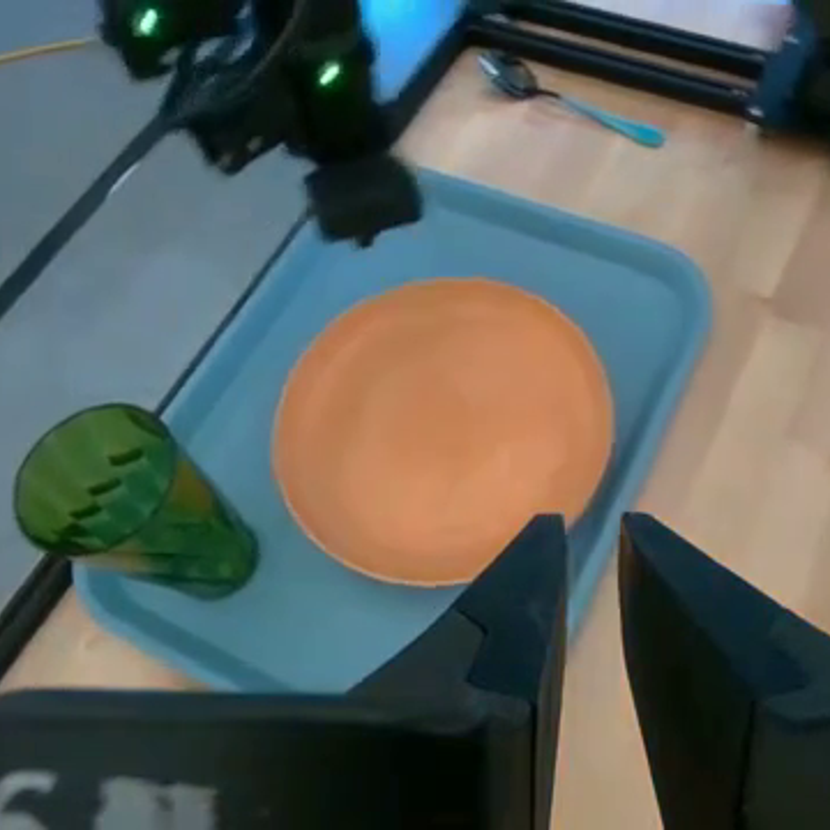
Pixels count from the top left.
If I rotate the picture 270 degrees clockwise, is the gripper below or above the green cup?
above

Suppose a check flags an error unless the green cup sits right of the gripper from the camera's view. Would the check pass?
no

